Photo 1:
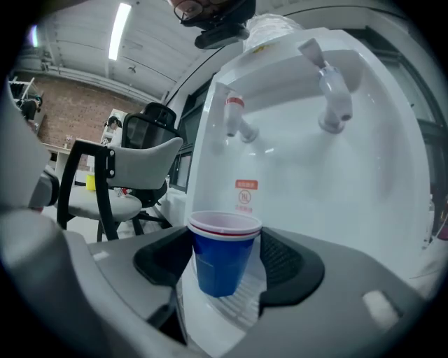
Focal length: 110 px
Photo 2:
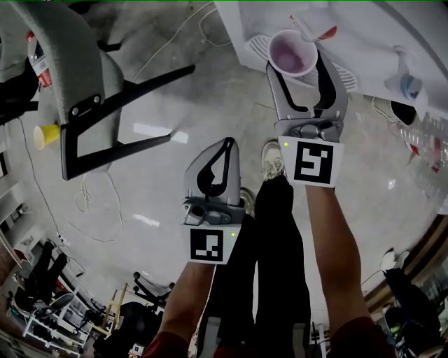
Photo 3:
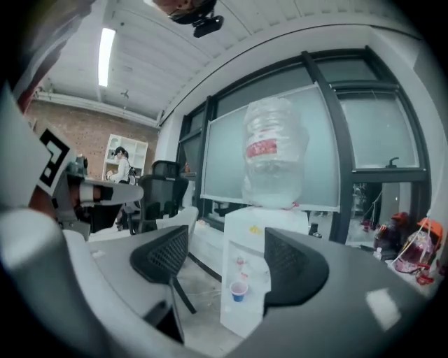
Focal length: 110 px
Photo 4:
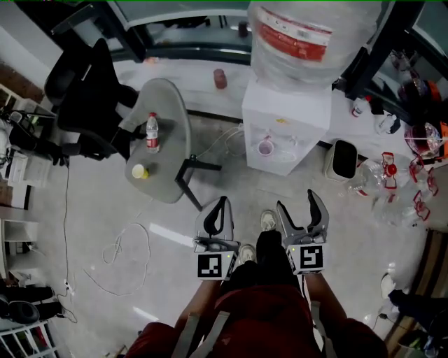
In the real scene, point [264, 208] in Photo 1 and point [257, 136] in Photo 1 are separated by 10 centimetres, point to point.
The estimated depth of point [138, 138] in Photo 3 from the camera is 227 centimetres.
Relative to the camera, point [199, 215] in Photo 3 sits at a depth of 153 centimetres.
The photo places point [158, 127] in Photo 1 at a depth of 70 centimetres.
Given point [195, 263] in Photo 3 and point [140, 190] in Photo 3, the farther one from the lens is point [195, 263] in Photo 3.
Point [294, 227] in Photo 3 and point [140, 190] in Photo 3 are 39 centimetres apart.
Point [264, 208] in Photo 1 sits 12 centimetres from the camera.
